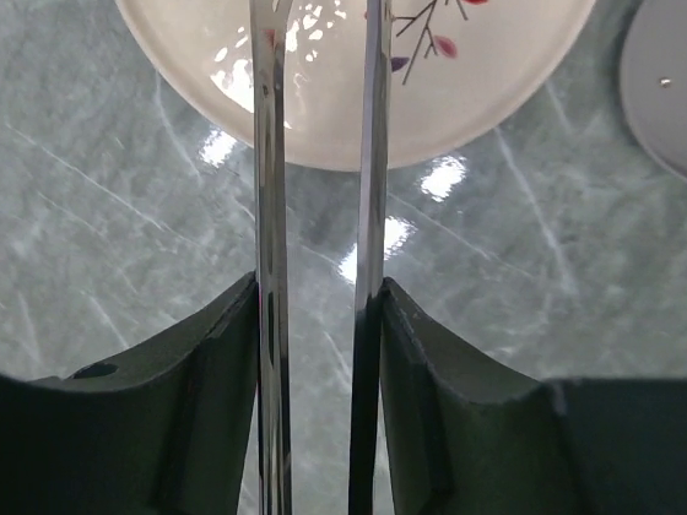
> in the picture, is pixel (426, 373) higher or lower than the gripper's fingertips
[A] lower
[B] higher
[A] lower
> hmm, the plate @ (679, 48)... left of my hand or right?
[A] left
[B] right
[B] right
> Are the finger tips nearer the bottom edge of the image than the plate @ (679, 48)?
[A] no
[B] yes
[B] yes
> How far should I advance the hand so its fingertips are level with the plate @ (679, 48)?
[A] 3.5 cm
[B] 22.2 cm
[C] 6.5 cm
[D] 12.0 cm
[D] 12.0 cm
